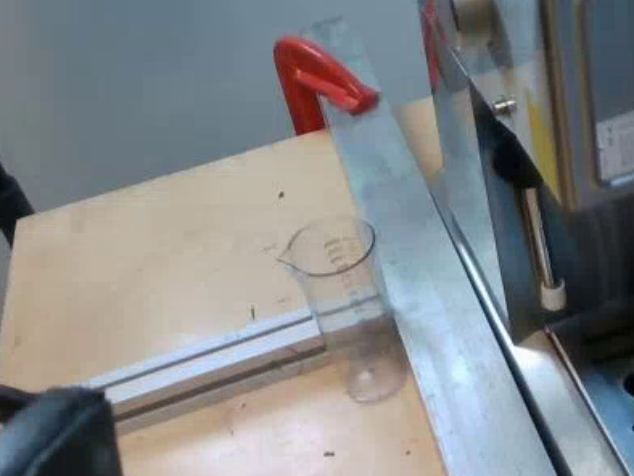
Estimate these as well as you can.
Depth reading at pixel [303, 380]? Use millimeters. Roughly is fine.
633
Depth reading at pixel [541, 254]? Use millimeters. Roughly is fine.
495
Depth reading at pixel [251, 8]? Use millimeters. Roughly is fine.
1331
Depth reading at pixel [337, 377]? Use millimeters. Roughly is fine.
627
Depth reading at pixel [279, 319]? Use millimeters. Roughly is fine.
641
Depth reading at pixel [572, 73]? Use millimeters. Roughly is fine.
314
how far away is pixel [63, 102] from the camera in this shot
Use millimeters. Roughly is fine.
1343
